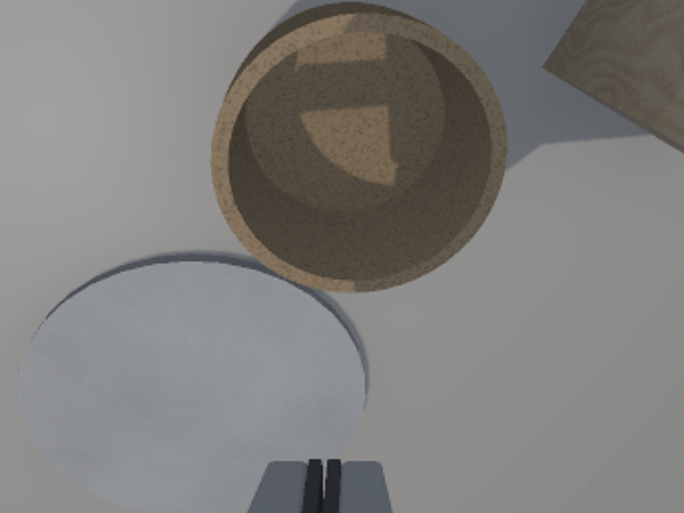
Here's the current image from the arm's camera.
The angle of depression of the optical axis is 59 deg.
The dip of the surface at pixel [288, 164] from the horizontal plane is 0 deg.
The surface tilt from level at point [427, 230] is 89 deg.
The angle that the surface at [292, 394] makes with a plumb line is 90 deg.
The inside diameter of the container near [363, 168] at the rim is 2.1 inches.
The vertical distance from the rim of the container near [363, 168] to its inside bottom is 1.2 inches.
